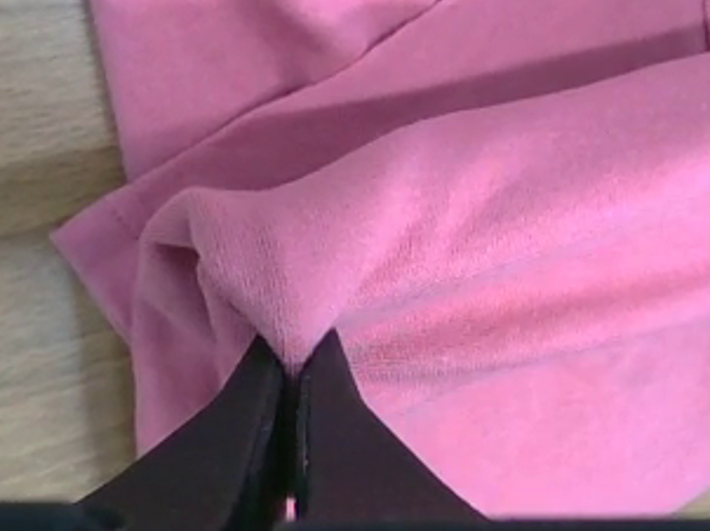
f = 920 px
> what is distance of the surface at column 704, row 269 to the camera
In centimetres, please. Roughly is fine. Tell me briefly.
The surface at column 704, row 269 appears at a camera distance of 23 centimetres.
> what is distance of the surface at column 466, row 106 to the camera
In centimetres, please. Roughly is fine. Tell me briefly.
The surface at column 466, row 106 appears at a camera distance of 22 centimetres.
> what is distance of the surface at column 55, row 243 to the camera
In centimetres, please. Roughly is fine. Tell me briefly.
The surface at column 55, row 243 appears at a camera distance of 19 centimetres.
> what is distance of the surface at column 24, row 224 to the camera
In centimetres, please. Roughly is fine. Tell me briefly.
The surface at column 24, row 224 appears at a camera distance of 19 centimetres.
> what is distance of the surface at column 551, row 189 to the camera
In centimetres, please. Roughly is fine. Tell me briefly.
The surface at column 551, row 189 appears at a camera distance of 18 centimetres.
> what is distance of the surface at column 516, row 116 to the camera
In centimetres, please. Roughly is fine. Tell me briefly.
The surface at column 516, row 116 appears at a camera distance of 19 centimetres.
